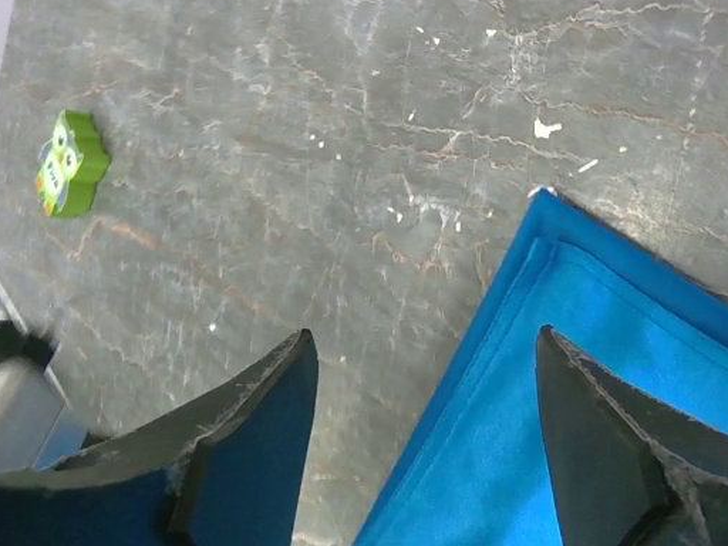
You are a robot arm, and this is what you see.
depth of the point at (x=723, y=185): 18.1 centimetres
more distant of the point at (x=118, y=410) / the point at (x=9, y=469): the point at (x=118, y=410)
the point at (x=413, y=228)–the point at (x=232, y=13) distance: 17.4 centimetres
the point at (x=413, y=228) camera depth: 26.5 centimetres
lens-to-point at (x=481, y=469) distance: 24.2 centimetres
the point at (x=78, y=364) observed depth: 48.6 centimetres
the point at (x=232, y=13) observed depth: 34.7 centimetres
